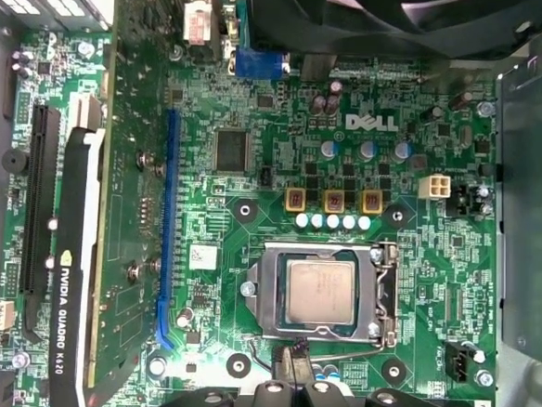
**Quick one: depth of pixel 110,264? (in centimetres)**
It's about 11.4 centimetres away.

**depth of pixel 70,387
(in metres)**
0.106 metres.

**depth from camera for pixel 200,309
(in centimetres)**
Approximately 17.7 centimetres.

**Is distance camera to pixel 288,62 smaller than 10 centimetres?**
No.

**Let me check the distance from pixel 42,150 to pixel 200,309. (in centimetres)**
I'd say 10.7 centimetres.

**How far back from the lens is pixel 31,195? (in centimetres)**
That's 16.9 centimetres.

